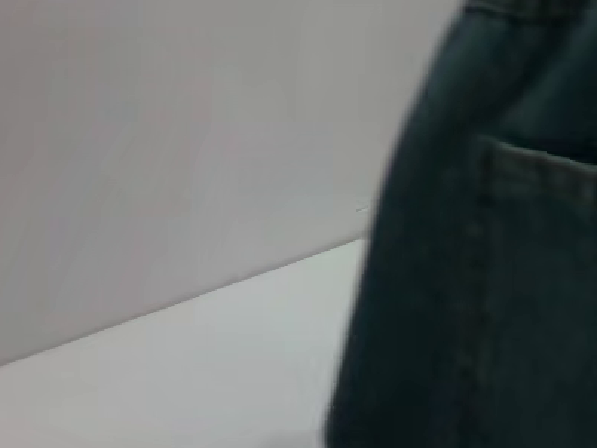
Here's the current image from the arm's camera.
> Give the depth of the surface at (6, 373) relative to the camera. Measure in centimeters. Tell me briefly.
Relative to the camera, the surface at (6, 373) sits at a depth of 41.8cm.
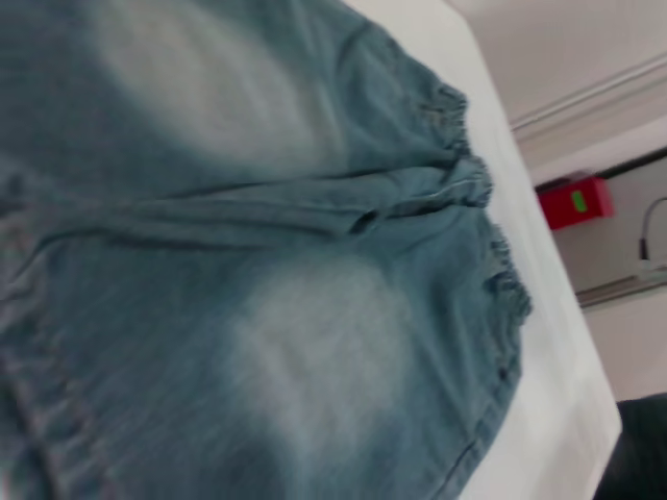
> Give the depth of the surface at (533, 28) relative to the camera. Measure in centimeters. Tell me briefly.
Relative to the camera, the surface at (533, 28) sits at a depth of 96.8cm.
